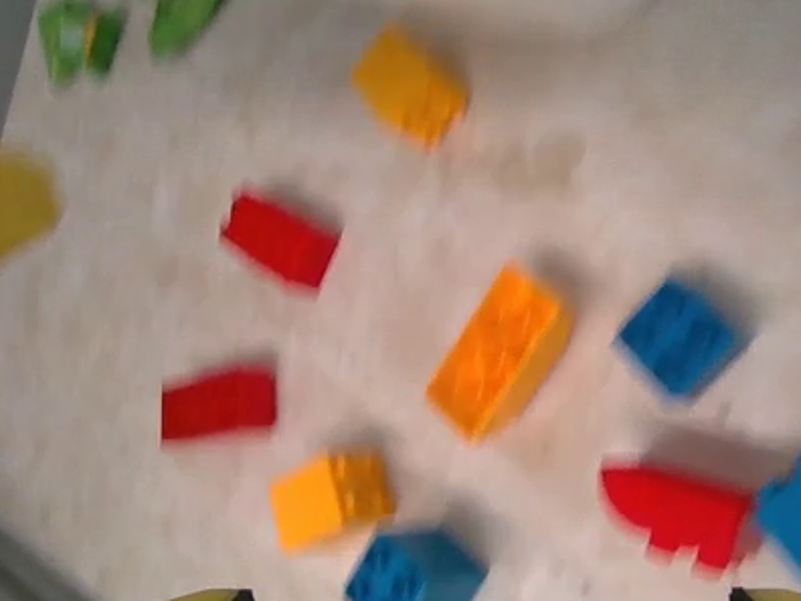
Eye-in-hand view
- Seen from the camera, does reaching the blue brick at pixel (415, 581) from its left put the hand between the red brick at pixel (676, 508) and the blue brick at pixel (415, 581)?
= no
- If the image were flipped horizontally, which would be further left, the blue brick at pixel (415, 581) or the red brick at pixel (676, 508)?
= the red brick
